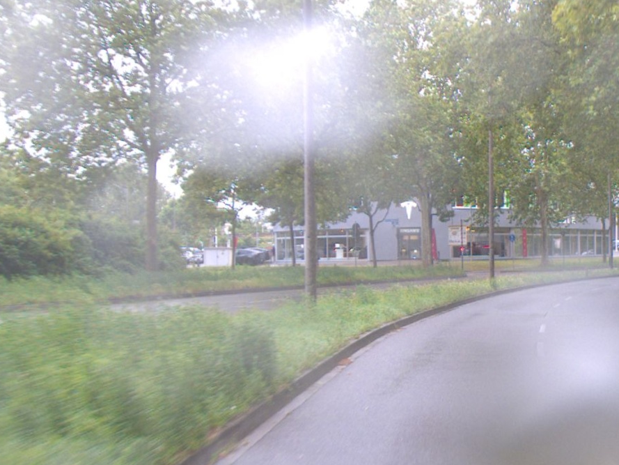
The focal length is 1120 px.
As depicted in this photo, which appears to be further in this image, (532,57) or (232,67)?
(232,67)

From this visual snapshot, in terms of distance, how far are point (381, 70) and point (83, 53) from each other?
13901 mm

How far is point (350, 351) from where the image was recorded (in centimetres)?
1755

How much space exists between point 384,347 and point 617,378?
5675 mm

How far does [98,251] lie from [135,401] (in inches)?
1962

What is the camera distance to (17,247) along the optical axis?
46.8 metres

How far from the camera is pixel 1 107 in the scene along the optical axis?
39125 mm

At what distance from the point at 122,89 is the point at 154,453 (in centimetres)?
3270

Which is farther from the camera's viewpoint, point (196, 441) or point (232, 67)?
point (232, 67)

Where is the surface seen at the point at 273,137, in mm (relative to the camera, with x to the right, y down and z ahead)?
(-1327, -3383, 42740)

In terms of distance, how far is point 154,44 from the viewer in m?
38.8

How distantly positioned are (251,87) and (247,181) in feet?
38.2

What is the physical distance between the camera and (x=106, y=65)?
138ft

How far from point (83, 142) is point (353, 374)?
2567 cm

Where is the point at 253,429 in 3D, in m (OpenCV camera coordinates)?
(-0.49, 1.65, 9.95)

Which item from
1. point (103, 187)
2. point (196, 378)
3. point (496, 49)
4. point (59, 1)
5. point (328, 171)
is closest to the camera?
point (196, 378)

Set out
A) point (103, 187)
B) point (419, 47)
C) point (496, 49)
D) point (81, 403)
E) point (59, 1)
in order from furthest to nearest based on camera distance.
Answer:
point (419, 47), point (103, 187), point (59, 1), point (496, 49), point (81, 403)

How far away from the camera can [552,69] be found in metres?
34.9

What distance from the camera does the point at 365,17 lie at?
5232 cm

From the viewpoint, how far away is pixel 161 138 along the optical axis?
4055 cm

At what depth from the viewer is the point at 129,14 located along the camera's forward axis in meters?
38.9

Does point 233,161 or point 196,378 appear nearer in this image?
point 196,378

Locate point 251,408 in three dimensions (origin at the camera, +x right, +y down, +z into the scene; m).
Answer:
(-0.51, 1.50, 10.16)
